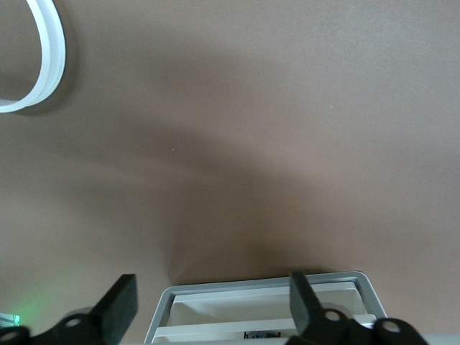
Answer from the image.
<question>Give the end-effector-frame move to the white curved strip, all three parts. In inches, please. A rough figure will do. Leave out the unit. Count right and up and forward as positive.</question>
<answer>[-6, 8, 4]</answer>
